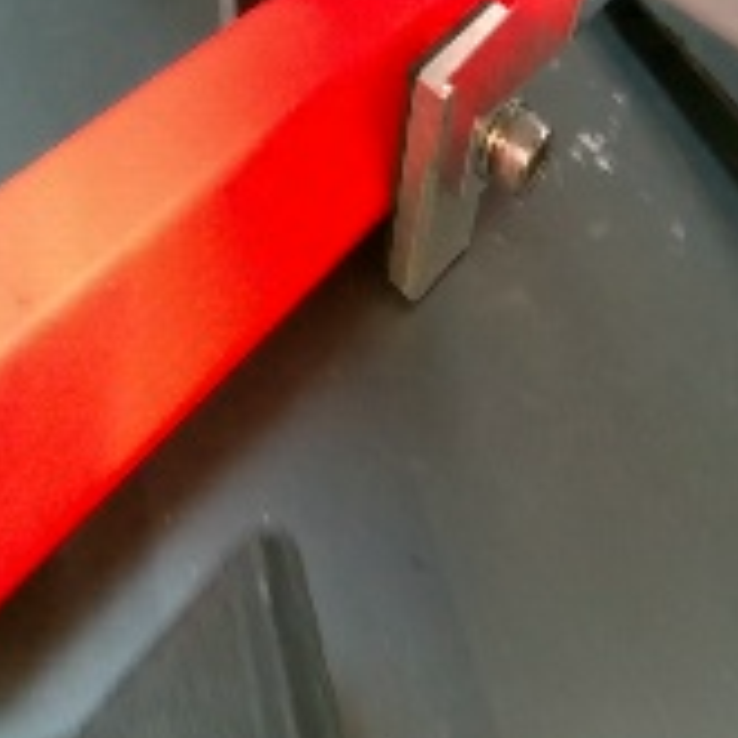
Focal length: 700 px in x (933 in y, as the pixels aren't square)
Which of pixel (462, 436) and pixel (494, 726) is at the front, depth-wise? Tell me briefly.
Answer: Pixel (494, 726) is closer.
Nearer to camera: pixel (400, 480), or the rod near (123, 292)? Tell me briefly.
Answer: It's the rod near (123, 292).
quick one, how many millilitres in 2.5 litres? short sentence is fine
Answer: There are 2500 millilitres in 2.5 litres.
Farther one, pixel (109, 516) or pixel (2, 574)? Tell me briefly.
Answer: Pixel (109, 516), by depth.
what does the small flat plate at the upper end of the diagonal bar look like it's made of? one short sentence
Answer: It looks like bare, silvery metal.
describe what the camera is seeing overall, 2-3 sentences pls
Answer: A thick, bright red bar runs diagonally across the upper left, with a flat metallic plate and a bolt-like fastener near its upper end. Behind it is a dark grey surface with a few pale specks, and a raised or recessed angular shape shows at the bottom. The image is a bit blurry and low-res.
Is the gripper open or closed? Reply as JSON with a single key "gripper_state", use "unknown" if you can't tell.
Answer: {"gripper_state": "unknown"}
